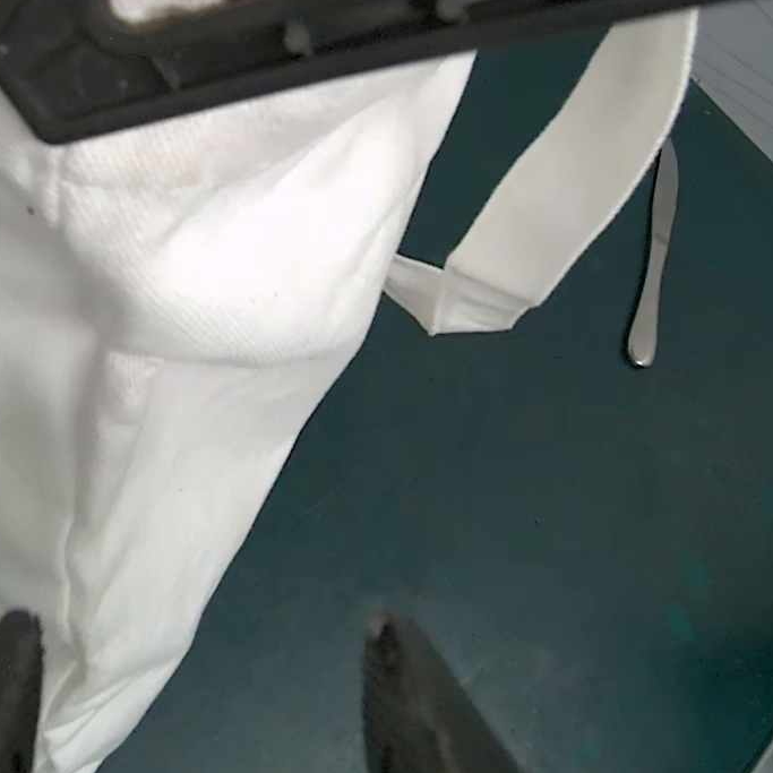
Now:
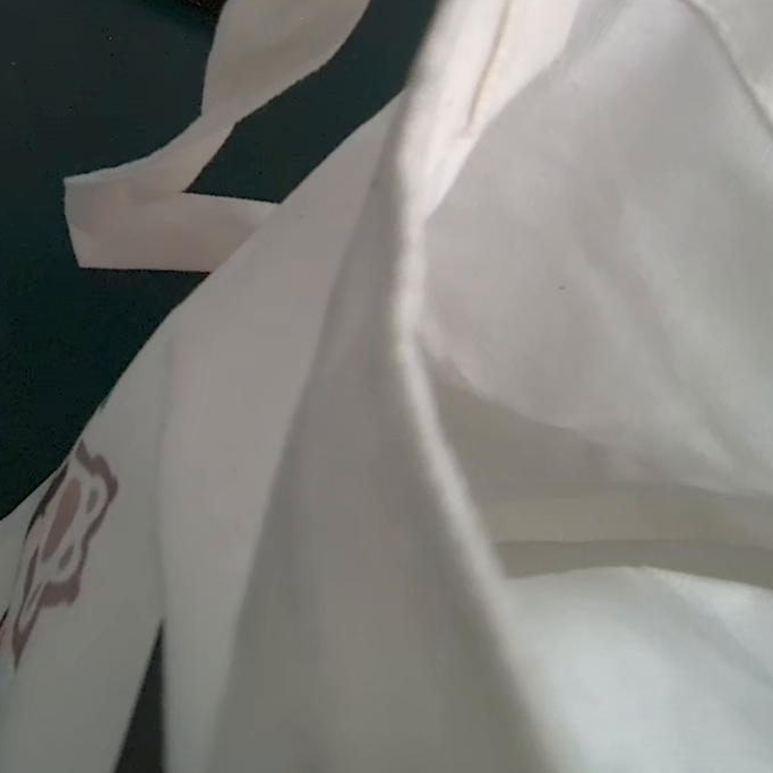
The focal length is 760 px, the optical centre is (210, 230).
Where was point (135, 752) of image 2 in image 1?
on the gripper
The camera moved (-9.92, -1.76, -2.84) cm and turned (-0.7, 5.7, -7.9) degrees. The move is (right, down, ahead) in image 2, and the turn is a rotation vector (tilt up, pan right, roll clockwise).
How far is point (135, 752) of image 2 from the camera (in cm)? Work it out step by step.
Same point in image 1: it moves with the camera, so can't triangulate
Depth ≈ 7.1 cm
